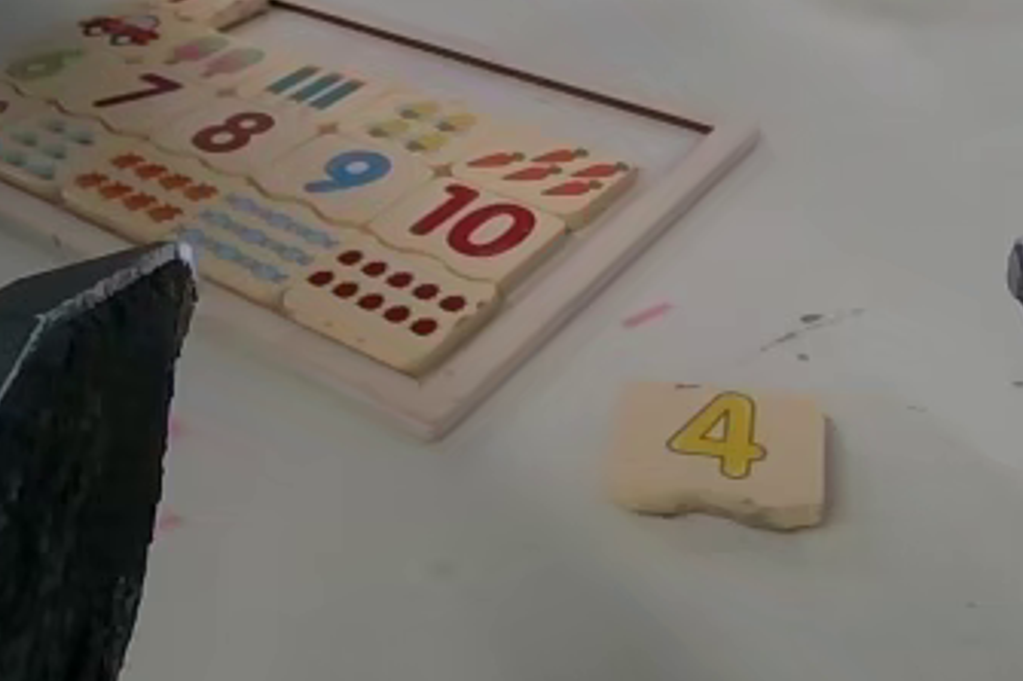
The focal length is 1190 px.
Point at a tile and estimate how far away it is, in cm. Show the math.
Location: (697, 447)
Edge pixels: (611, 444), (824, 465)
Apparent size = √((824 − 611)² + (465 − 444)²) = 214 px
Real size ≈ 3.5 cm
Depth = focal length × real size / apparent size = 1190 × 3.5 / 214 = 19.5 cm
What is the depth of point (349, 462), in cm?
20.3
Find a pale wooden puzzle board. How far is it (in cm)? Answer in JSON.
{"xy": [685, 151], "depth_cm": 28.7}
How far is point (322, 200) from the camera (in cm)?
26.5
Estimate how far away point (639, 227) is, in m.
0.257
